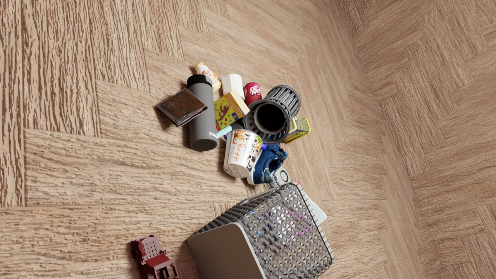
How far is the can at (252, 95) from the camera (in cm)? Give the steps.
Endpoints: (248, 82), (248, 106)
True size ≈ 9.3 cm
Size in the image = 106 - 82 = 24 px
Focal length ≈ 360 px
Distance = focal length · true size / size in the image = 360 · 9.3 / 24 = 139.5 cm
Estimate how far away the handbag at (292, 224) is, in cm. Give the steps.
Endpoints: (270, 236), (305, 212)
True size ≈ 13.9 cm
Size in the image = √((305 - 270)² + (236 - 212)²) = 42 px
Distance = focal length · true size / size in the image = 360 · 13.9 / 42 = 119.1 cm
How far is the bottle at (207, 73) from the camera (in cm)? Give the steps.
Endpoints: (197, 63), (219, 88)
True size ≈ 11.4 cm
Size in the image = √((219 - 197)² + (88 - 63)²) = 33 px
Distance = focal length · true size / size in the image = 360 · 11.4 / 33 = 124.4 cm
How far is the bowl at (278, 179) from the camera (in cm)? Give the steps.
Endpoints: (265, 188), (287, 172)
True size ≈ 10.0 cm
Size in the image = √((287 - 265)² + (188 - 172)²) = 27 px
Distance = focal length · true size / size in the image = 360 · 10.0 / 27 = 133.3 cm
